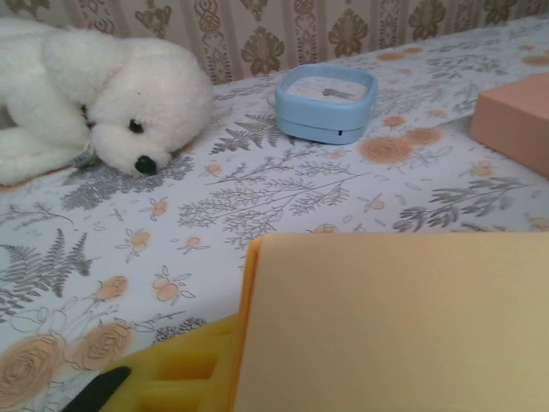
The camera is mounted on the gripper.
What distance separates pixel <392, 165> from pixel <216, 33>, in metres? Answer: 0.350
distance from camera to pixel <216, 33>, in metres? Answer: 0.481
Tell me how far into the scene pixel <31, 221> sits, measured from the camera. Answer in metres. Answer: 0.278
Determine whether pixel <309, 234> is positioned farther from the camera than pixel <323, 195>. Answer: nope
